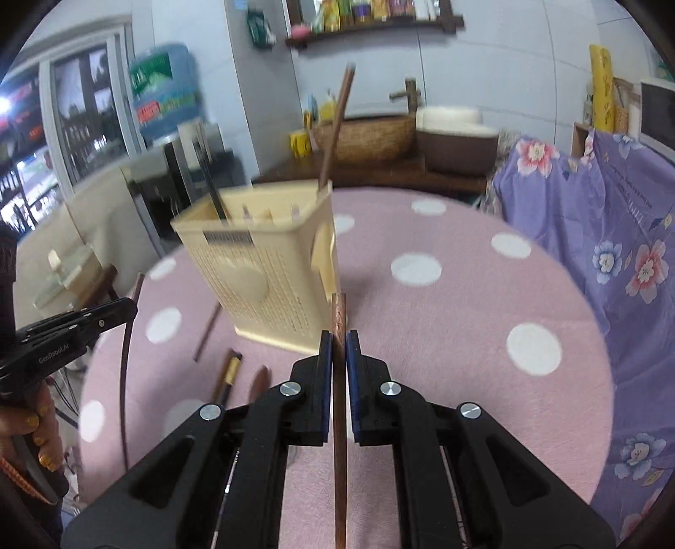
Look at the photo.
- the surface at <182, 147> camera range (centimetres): 70.0
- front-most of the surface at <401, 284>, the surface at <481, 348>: surface at <481, 348>
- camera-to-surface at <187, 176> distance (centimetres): 77.3
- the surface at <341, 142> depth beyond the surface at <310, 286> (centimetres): 51.9
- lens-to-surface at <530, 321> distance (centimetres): 23.7
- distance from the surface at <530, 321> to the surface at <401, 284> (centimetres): 17.2
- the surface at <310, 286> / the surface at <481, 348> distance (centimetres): 18.3
